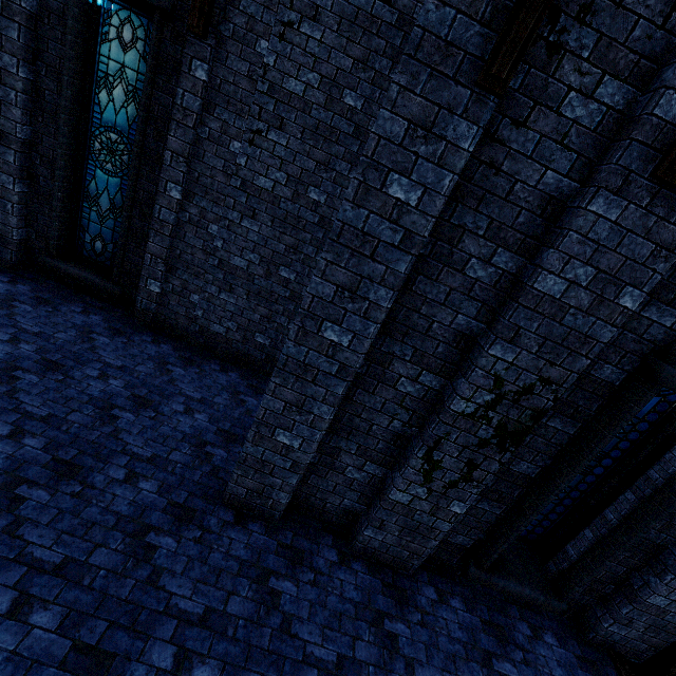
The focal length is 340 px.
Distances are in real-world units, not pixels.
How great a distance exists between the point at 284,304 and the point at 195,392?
2369mm

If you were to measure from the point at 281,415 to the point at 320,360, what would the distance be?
2.86 feet

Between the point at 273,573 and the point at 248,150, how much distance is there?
6.41 meters

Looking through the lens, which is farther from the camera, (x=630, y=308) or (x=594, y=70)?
(x=630, y=308)

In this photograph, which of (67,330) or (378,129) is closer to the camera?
(378,129)

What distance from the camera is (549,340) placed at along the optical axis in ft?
10.9

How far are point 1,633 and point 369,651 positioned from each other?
11.3 ft

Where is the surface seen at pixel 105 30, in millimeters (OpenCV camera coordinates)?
(-3984, -5266, 5781)

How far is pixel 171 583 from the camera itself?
11.7ft

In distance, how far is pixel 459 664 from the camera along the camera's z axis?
13.3 feet

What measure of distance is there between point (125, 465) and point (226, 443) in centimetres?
143

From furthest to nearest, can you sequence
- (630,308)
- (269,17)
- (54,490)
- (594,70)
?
(269,17)
(54,490)
(630,308)
(594,70)

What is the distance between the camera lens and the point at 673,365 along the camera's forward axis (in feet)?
11.0

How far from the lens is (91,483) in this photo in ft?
13.5

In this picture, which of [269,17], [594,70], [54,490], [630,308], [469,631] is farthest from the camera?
[269,17]

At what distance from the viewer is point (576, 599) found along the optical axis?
5.09 metres

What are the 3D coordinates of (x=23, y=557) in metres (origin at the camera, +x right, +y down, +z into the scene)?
(-3.05, 2.13, 3.28)

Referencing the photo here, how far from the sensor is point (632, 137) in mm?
2678

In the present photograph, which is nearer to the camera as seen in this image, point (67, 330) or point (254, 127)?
point (254, 127)

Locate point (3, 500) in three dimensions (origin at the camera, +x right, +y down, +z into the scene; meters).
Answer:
(-3.57, 1.73, 3.61)

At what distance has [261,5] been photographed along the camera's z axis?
5129mm

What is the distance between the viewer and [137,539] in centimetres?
380

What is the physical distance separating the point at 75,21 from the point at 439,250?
7154 mm
